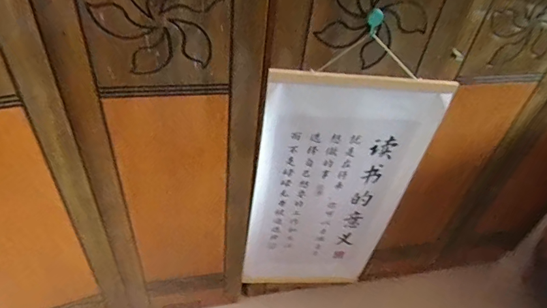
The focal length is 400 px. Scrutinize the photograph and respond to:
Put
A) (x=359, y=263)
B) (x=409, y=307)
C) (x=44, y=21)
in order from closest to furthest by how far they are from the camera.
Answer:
(x=44, y=21) → (x=359, y=263) → (x=409, y=307)

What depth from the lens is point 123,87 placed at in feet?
2.366

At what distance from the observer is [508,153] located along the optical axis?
1.201m

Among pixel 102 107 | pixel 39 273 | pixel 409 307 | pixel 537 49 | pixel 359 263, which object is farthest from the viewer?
pixel 409 307

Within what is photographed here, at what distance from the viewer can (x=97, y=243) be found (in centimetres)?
99.5

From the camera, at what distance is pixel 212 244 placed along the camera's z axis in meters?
1.159

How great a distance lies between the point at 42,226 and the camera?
892 mm

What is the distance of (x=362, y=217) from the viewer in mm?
1147

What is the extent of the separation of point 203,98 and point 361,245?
0.750 metres

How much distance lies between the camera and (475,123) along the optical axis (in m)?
1.123

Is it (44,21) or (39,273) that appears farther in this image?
(39,273)

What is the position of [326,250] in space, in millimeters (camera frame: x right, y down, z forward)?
(165, 302, 1229)

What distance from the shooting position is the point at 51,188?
0.822 m

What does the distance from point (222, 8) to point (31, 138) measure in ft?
1.413

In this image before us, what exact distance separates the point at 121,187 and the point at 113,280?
15.35 inches

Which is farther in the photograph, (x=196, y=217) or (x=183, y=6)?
(x=196, y=217)

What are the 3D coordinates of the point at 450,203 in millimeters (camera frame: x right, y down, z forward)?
(644, 181, 1435)

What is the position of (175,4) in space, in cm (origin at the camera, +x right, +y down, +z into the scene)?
(-15.9, -24.3, 64.0)

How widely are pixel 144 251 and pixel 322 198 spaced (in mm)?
508

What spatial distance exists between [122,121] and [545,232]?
1.470 m

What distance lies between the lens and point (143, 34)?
0.661 metres

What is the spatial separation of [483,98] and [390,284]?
34.99 inches

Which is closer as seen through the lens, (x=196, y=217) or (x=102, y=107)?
(x=102, y=107)
